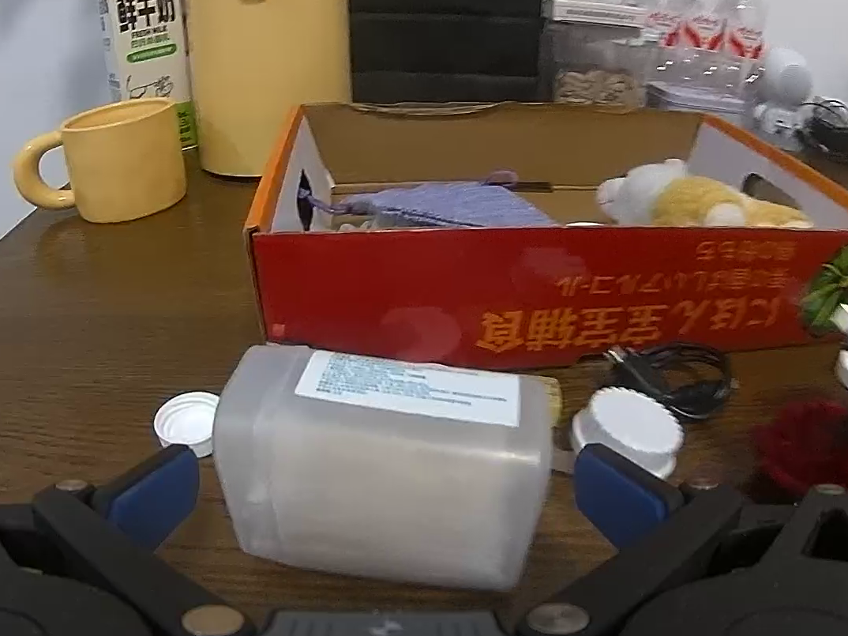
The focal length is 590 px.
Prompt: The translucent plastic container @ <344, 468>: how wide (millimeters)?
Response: A gripper closing on the translucent plastic container @ <344, 468> needs an opening of about 81 millimeters.

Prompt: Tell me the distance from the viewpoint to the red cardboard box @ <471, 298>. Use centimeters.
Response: The red cardboard box @ <471, 298> is at a depth of 22.7 centimeters.

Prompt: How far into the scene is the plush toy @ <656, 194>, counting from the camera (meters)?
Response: From where the picture was taken, the plush toy @ <656, 194> is about 0.279 meters away.

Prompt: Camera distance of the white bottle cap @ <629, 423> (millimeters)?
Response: The camera is separated from the white bottle cap @ <629, 423> by 190 millimeters.

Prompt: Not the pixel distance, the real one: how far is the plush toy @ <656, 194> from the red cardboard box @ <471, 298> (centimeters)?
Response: The distance from the plush toy @ <656, 194> to the red cardboard box @ <471, 298> is 13.1 centimeters.

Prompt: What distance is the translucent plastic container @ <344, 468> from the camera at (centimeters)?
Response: The distance between the lens and the translucent plastic container @ <344, 468> is 13.5 centimeters.

